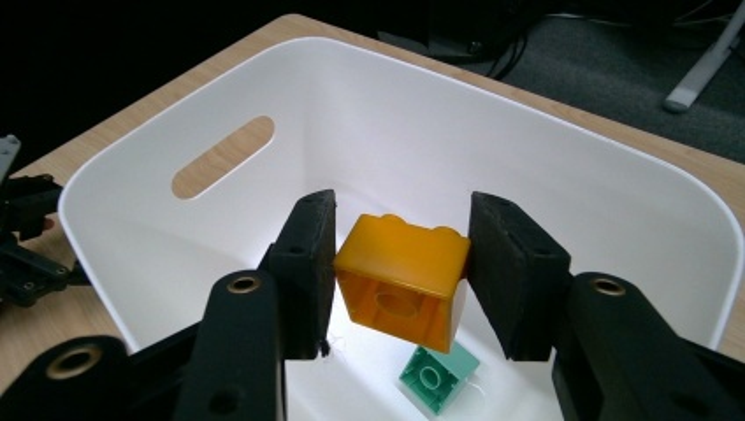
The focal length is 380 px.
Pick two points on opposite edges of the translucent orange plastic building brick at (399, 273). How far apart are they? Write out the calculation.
True span ≈ 3.1 cm
Edges: (386, 332), (411, 224)
Span in pixels = √((411 - 386)² + (332 - 224)²) = 111 px
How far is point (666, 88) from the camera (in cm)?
135.7
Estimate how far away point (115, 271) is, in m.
0.179
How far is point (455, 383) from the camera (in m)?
0.234
